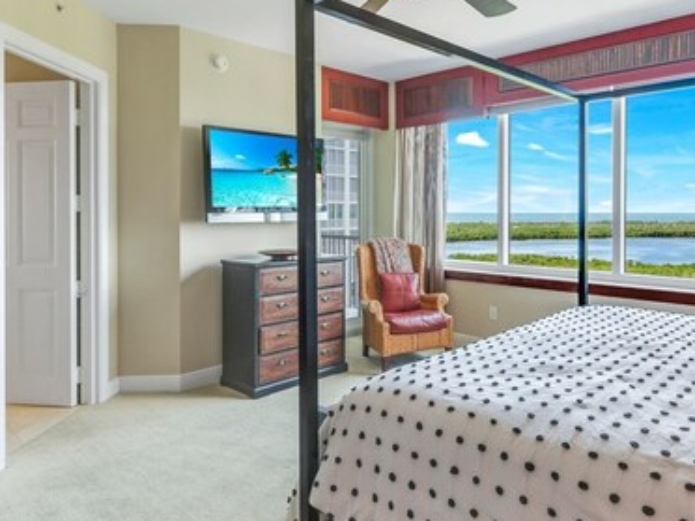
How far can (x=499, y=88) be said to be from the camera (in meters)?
4.38

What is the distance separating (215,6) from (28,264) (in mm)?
2102

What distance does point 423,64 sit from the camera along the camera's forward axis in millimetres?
4631

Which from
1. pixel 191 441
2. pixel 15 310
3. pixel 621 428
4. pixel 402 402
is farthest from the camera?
pixel 15 310

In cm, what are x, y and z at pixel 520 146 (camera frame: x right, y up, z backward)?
(161, 106, -465)

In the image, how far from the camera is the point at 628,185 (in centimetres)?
389

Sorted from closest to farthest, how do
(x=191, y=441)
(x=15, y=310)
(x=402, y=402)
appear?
(x=402, y=402), (x=191, y=441), (x=15, y=310)

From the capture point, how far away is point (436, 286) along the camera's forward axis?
496cm

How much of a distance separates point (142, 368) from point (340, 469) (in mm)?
2911

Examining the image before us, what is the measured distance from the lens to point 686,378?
1526mm

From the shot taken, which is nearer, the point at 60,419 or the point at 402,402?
the point at 402,402

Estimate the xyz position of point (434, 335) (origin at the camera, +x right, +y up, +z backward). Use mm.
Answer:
(734, -601, -4315)

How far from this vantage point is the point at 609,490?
105cm

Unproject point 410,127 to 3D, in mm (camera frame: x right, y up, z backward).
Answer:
(639, 1313, -5107)

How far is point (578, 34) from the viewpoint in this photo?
365cm

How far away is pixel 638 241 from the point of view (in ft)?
12.7

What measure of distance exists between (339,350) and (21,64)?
10.0 ft

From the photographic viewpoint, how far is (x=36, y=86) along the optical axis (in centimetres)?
377

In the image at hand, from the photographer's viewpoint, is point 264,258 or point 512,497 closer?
point 512,497

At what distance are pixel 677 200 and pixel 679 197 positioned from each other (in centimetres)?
3

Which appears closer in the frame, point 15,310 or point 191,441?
point 191,441

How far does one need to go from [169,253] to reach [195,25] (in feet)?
5.39

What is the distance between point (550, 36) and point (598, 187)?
127cm
